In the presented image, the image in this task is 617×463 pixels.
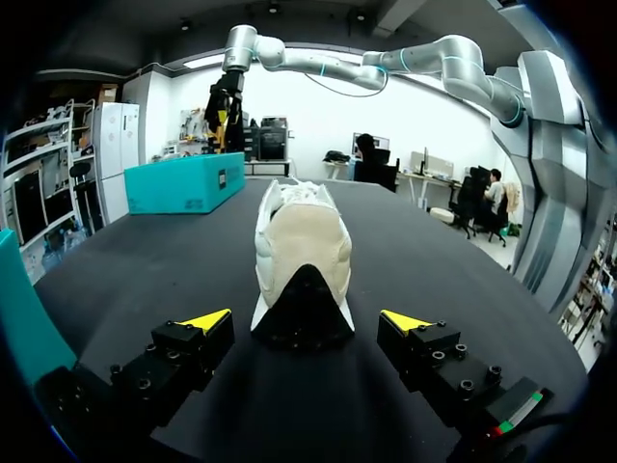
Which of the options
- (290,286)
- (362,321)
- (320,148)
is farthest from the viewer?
(320,148)

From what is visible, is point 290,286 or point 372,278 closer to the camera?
point 290,286

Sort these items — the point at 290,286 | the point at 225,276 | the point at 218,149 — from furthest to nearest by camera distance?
the point at 218,149 → the point at 225,276 → the point at 290,286

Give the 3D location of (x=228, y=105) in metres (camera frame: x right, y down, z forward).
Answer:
(-0.250, -0.421, 0.522)

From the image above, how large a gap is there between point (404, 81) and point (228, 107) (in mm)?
3503

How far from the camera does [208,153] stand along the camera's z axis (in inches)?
100.39

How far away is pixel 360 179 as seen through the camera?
2009mm

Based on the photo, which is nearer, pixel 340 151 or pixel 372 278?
pixel 372 278

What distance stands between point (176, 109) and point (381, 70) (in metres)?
3.636

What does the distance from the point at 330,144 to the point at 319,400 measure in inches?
127.35

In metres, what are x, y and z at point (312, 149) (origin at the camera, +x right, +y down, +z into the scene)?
(0.093, -1.341, 2.959)

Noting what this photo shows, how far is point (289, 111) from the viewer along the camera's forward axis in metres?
2.697

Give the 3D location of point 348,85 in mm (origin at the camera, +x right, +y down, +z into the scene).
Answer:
(659, -2391, 2527)

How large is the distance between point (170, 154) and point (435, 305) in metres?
3.758

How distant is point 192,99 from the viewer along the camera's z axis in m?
2.506

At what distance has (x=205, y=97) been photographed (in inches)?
99.36

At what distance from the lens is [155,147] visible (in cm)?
248.0

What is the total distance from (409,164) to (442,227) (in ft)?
10.371

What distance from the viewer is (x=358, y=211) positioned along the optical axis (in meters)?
0.539

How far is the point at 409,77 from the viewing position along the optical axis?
2302mm

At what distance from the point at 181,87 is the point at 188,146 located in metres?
1.232

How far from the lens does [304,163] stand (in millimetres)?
3041

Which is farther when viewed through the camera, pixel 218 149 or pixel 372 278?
pixel 218 149
